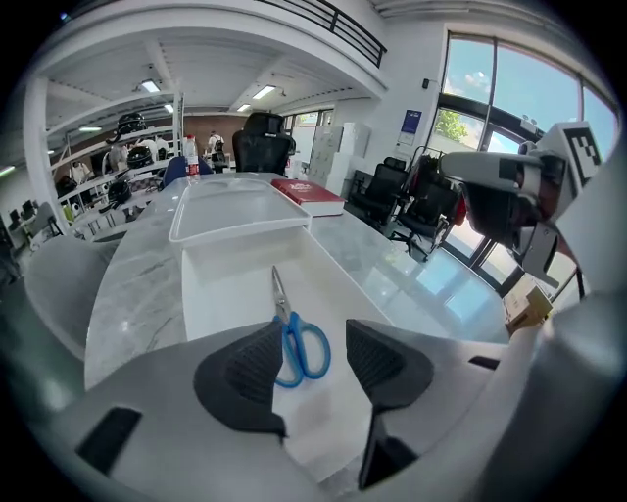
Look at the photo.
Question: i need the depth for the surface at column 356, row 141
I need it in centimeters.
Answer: 252 centimeters

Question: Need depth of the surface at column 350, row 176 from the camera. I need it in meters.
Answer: 2.87 meters

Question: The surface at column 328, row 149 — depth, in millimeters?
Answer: 3007 millimeters

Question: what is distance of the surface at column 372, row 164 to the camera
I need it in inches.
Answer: 107 inches

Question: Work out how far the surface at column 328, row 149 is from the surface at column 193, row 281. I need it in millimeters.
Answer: 3740 millimeters

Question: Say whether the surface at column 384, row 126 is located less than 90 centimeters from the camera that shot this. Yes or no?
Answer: No

